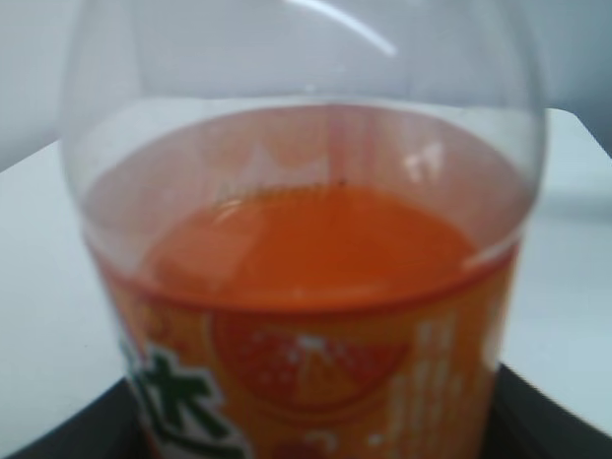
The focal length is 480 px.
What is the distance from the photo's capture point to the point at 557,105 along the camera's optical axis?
1.875 feet

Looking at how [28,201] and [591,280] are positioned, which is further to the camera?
[28,201]

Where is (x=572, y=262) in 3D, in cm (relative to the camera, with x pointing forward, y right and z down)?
(30.6, 16.6, 2.0)

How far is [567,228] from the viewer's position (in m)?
0.339

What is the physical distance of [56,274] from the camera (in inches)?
11.85

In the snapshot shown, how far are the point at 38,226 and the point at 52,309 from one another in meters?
0.104

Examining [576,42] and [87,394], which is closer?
[87,394]

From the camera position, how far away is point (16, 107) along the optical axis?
20.22 inches

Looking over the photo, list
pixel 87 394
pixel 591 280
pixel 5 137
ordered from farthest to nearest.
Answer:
pixel 5 137 → pixel 591 280 → pixel 87 394

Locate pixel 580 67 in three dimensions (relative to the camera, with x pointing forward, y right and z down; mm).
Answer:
(541, 307, -181)

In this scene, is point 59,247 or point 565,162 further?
point 565,162

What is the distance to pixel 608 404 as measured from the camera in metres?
0.216

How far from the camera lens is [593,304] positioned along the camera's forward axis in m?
0.272

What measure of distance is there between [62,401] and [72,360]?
2.5 centimetres

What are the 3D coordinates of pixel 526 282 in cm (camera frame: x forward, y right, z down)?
(29.0, 13.1, 3.1)

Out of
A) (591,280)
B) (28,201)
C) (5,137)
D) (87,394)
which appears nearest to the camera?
(87,394)

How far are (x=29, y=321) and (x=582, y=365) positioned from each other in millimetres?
283

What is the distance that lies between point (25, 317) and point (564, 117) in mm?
531

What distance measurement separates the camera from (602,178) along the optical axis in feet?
1.314

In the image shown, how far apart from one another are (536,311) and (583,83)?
398 mm

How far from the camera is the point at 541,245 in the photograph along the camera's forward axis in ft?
1.058

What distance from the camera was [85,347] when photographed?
24.7 centimetres

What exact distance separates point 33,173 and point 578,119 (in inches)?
21.45
